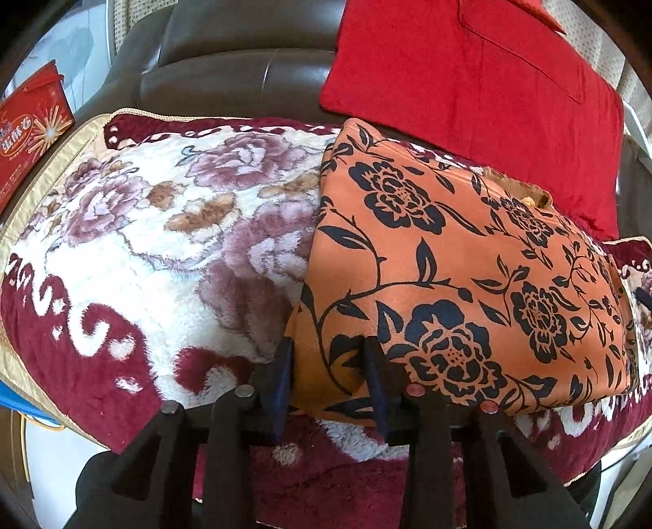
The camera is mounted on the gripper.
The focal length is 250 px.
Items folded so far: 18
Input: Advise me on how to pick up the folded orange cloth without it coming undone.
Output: Grip all the layers together and lift slowly.
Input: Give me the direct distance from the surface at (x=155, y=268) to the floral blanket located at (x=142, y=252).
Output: 0.026 metres or so.
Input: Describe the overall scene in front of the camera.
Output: Folded fabrics are laid out on a dark, leather-like seat, including a plush patterned blanket, an orange cloth with black flowers and a plain red cloth. A shiny red packet sits at the left edge, and a black gripper reaches in from the bottom.
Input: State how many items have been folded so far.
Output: 18 items have been folded so far.
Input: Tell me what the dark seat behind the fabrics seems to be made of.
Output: It seems to be made of leather or a leather-like material.
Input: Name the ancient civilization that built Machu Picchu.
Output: The Inca
